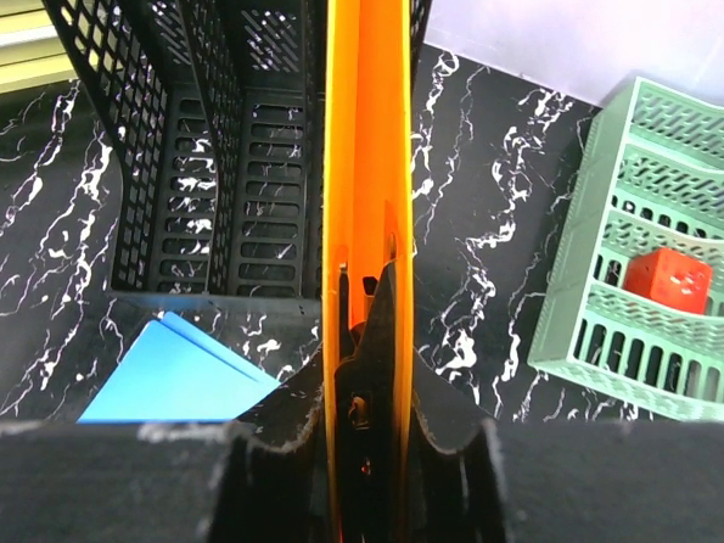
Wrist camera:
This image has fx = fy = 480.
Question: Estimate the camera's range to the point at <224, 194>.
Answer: 0.477 m

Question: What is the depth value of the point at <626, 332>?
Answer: 0.527 m

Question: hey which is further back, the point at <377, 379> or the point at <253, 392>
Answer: The point at <253, 392>

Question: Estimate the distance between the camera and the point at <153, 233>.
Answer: 0.511 m

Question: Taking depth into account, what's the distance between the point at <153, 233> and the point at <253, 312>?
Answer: 0.136 m

